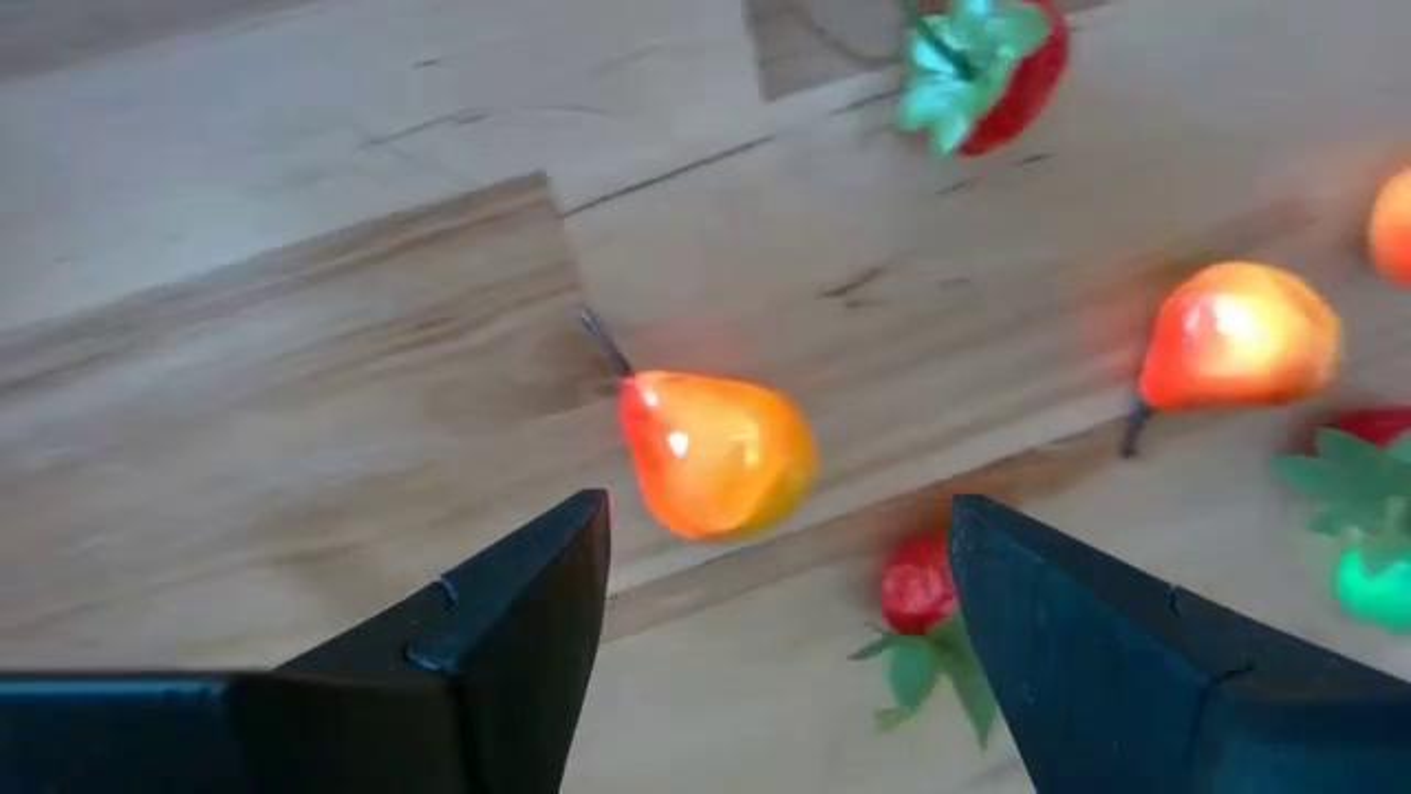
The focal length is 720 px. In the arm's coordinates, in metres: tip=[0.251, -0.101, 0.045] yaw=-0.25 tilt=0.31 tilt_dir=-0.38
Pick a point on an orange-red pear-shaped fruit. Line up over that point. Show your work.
Orange-red pear-shaped fruit: at (717, 431)
Spot straight below the gripper: (756, 501)
Error right in the picture ≈ -0.005 m
Error up in the picture ≈ 0.010 m
Picture right, in the arm's axes = (cos(yaw), sin(yaw)) = (cos(-0.25), sin(-0.25)) = (0.969, -0.247)
Picture up, in the arm's axes = (-sin(yaw), cos(yaw)) = (0.247, 0.969)
Move = error right × picture right + error up × picture up = -0.005 × (0.969, -0.247) + 0.010 × (0.247, 0.969) = (-0.002, 0.011) m
Target = tip + move = (0.251, -0.101) + (-0.002, 0.011) = (0.249, -0.090) m
Distance to move = √((-0.002)² + 0.011²) = 0.011 m
Lined up already (within 0.02 m)? 0.011 < 0.02, so yes
